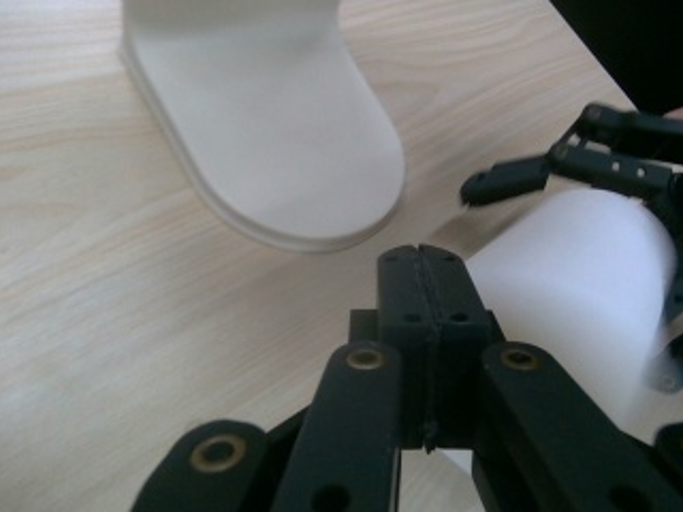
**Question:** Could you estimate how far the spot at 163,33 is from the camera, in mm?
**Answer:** 195

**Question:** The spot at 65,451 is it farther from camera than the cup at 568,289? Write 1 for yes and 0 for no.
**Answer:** 1

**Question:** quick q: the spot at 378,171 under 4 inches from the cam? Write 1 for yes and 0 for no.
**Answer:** 0

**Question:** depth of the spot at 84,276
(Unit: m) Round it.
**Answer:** 0.16

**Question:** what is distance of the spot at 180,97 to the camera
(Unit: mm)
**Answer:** 193

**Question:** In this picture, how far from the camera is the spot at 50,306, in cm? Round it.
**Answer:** 16

